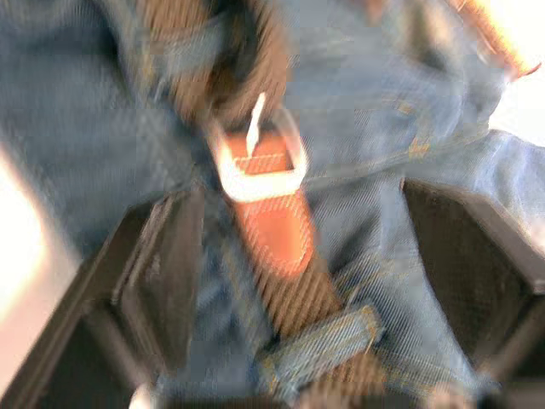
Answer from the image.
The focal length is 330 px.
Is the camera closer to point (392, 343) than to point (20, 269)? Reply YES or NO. NO
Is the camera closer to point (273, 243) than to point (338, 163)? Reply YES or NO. YES
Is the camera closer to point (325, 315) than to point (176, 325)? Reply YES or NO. NO
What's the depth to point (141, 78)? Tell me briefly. 0.114 m.
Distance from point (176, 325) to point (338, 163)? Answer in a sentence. The distance is about 0.122 m.
